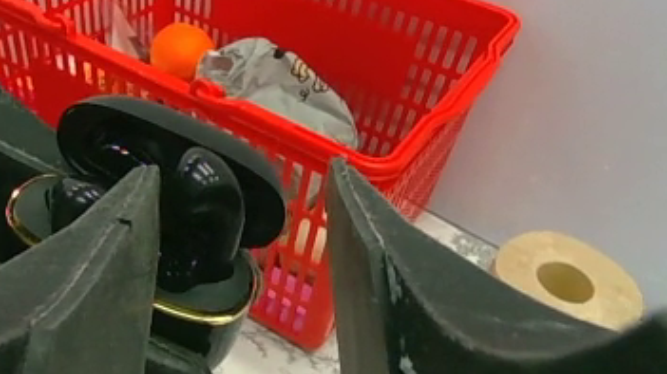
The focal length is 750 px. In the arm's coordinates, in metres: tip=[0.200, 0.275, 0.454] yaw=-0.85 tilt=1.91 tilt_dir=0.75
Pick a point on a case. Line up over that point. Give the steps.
Case: at (211, 287)
Where the gripper would land: (242, 187)
Offset right in the picture ≈ -0.005 m
Offset up in the picture ≈ -0.010 m
Picture right, in the arm's axes = (cos(yaw), sin(yaw)) = (cos(-0.85), sin(-0.85)) = (0.660, -0.751)
Picture up, in the arm's axes = (-sin(yaw), cos(yaw)) = (0.751, 0.660)
Move = offset right × picture right + offset up × picture up = -0.005 × (0.660, -0.751) + (-0.010) × (0.751, 0.660) = (-0.011, -0.003) m
New position = tip + move = (0.200, 0.275) + (-0.011, -0.003) = (0.189, 0.272) m
Distance to move = √((-0.011)² + (-0.003)²) = 0.011 m
Lined up already (within 0.02 m)? 0.011 < 0.02, so yes
